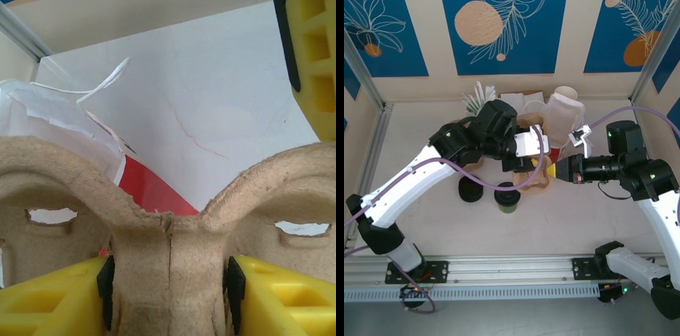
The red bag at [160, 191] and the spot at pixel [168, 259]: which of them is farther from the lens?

the red bag at [160, 191]

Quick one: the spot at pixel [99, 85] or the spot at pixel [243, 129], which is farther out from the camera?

the spot at pixel [99, 85]

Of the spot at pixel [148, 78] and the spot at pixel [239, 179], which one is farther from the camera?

the spot at pixel [148, 78]

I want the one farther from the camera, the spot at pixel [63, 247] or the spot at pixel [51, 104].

the spot at pixel [51, 104]

